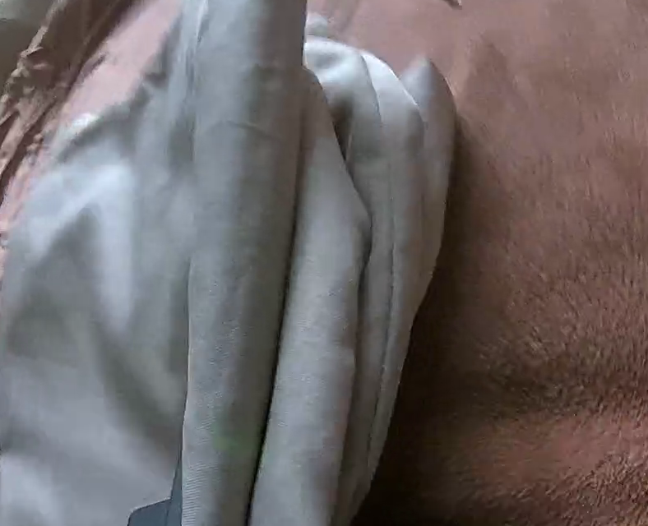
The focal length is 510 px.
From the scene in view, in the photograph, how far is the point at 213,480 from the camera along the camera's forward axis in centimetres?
7.2

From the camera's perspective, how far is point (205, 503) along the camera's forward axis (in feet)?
0.231

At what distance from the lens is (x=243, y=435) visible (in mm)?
76

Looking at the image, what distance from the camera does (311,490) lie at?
0.071 meters

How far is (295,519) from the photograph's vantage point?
2.70 inches

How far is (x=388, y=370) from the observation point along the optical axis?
0.088 meters

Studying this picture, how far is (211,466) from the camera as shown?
0.073 metres
